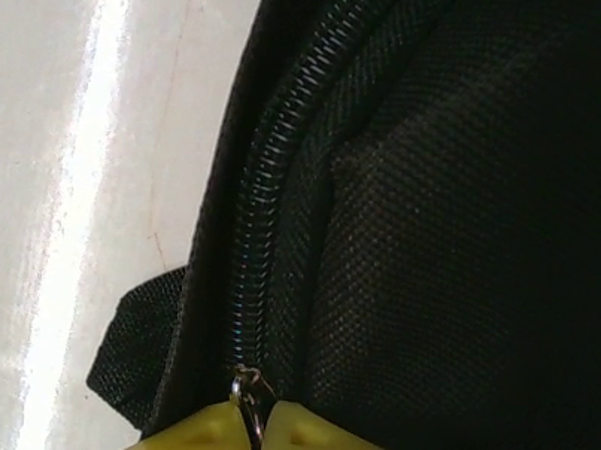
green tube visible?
No

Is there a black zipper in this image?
Yes

